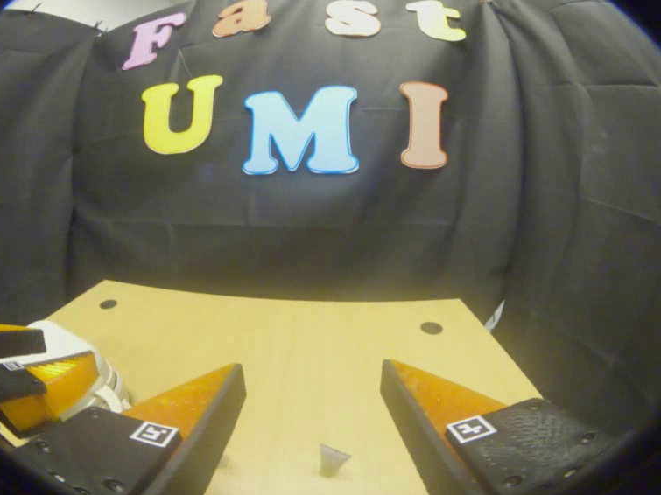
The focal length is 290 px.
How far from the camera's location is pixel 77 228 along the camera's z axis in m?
0.820

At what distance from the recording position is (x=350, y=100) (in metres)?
0.767

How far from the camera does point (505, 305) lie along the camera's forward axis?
0.751m

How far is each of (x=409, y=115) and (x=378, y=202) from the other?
0.342m

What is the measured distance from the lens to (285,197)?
81.9cm

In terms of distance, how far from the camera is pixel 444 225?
82.1 centimetres

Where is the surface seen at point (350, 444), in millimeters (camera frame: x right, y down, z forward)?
(35, 315, 299)

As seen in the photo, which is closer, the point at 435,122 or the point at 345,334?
the point at 345,334

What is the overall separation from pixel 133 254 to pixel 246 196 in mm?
518

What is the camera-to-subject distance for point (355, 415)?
35.6cm

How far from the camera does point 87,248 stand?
861 millimetres

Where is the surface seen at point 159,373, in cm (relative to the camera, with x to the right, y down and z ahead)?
(-30.1, 26.4, 38.5)

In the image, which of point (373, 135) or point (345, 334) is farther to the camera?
point (373, 135)

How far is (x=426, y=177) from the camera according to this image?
2.635ft

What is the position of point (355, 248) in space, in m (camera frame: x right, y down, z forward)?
(0.077, 0.005, 0.840)

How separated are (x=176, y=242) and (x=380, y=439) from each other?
0.868 metres

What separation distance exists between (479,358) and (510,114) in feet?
2.707

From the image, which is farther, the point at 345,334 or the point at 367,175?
the point at 367,175

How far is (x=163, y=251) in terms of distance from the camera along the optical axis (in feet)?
2.787

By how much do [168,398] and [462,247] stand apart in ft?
2.880

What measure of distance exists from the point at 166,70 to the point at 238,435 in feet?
4.194
